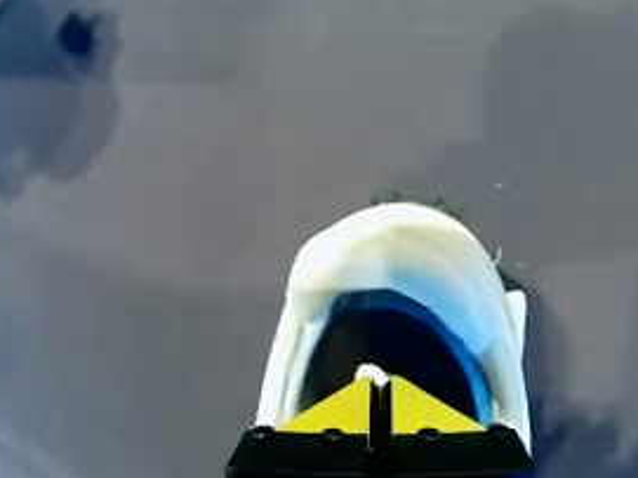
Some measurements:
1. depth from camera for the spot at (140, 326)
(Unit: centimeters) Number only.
23.6
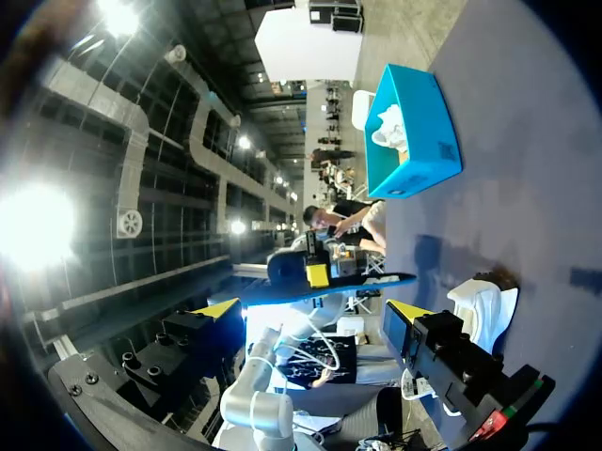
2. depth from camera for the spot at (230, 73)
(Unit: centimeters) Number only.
479.8
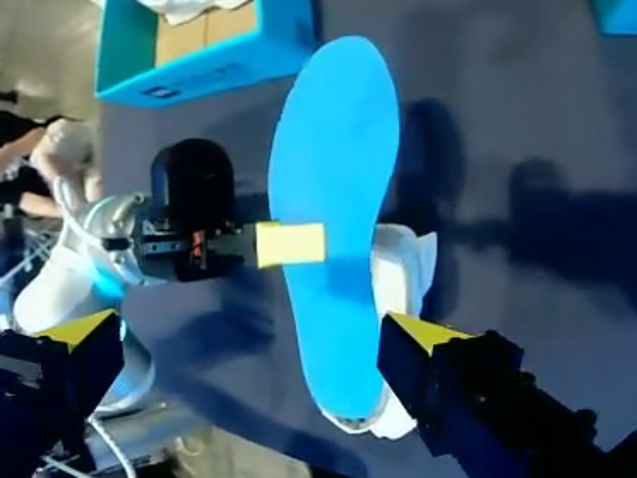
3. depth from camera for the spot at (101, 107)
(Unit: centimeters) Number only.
72.3
